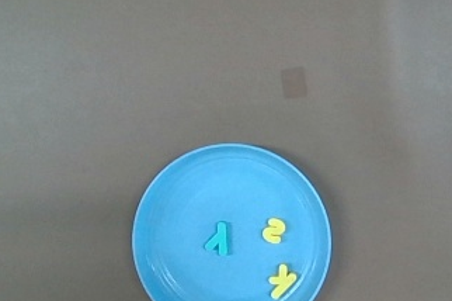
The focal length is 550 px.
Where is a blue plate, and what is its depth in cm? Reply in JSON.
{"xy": [233, 273], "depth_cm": 56.0}
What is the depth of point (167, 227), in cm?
55.8
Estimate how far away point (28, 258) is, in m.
0.574
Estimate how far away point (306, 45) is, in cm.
54.5
